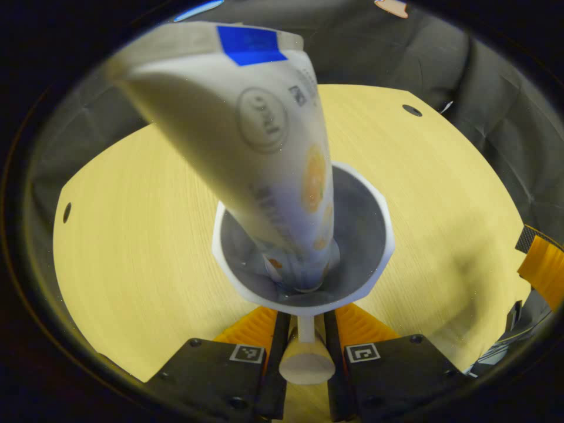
1. Say the depth of the surface at (210, 198). Use a full sentence.
The depth at the surface at (210, 198) is 203 mm.
2. What's the range from the camera to the surface at (436, 242)? Use a full sentence.
From where the picture was taken, the surface at (436, 242) is about 168 mm away.
3. Work out how far the surface at (181, 217) is from the camera's viewpoint. Use a full sentence.
The surface at (181, 217) is at a depth of 195 mm.
4. Is it the surface at (340, 303) or the surface at (456, 164) that's farther from the camera? Use a full sentence.
Measured from the camera, the farther of the surface at (340, 303) and the surface at (456, 164) is the surface at (456, 164).
5. Determine the distance from the surface at (167, 277) to the surface at (210, 198). Use a full sentence.
Measured in 3D, the distance from the surface at (167, 277) to the surface at (210, 198) is 112 mm.
6. camera to the surface at (378, 350) distance pls
Use a full sentence.
The photo places the surface at (378, 350) at a depth of 54 mm.
